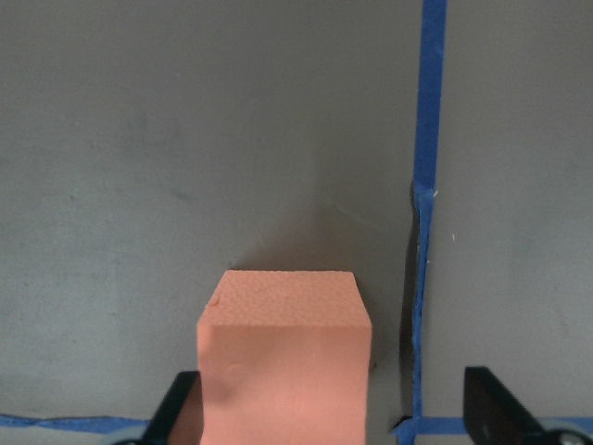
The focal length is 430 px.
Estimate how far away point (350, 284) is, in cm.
18.2
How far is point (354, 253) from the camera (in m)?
0.20
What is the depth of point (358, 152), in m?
0.19
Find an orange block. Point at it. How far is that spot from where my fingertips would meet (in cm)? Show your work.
Where the fingertips would meet: at (330, 378), depth ≈ 16.0 cm
Orange block: at (284, 336), depth ≈ 14.0 cm
Ahead = object depth - fingertip depth = 14.0 - 16.0 = -2.0 cm
Right of the fingertips ≈ -1.6 cm
Down from the fingertips ≈ -2.1 cm
Straight-line distance = √(ahead² + right² + down²) = √((-2.0)² + (-1.6)² + (-2.1)²) = 3.3 cm
